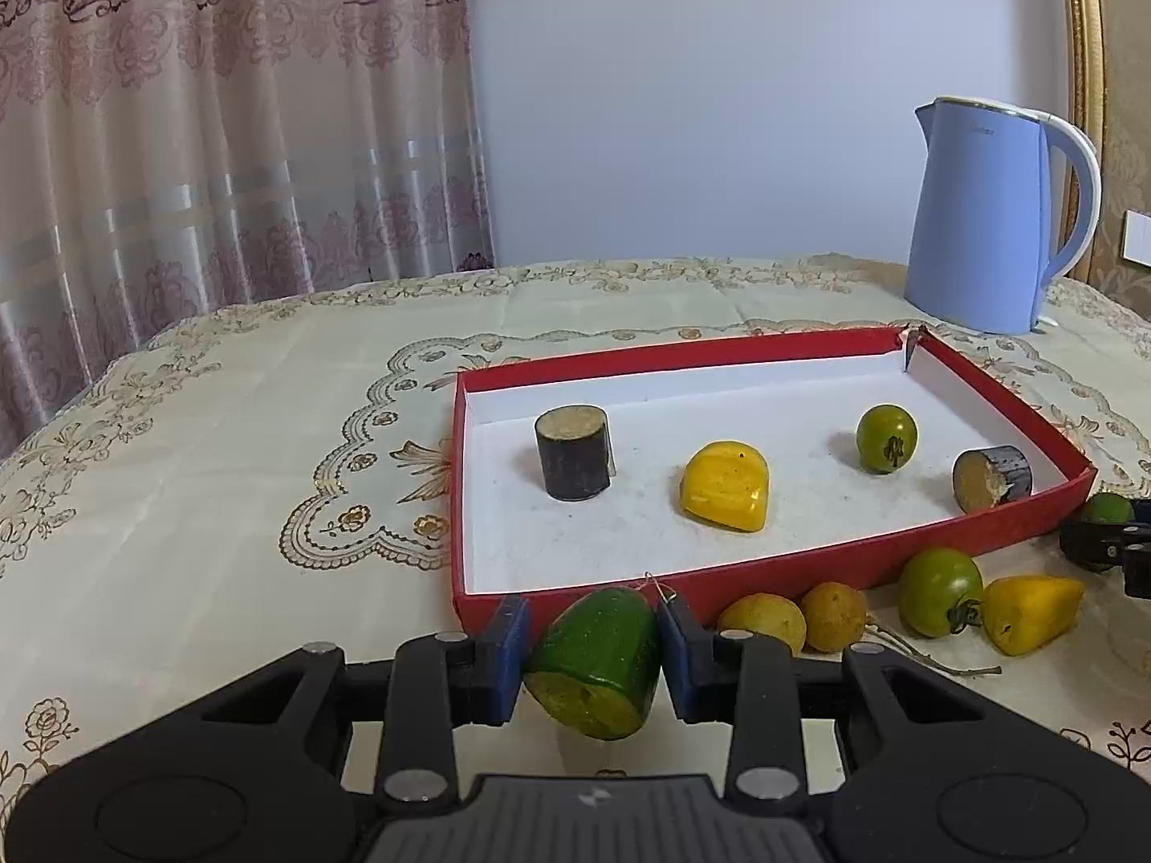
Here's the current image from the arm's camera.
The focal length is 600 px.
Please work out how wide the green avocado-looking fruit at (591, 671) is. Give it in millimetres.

Around 27 mm across.

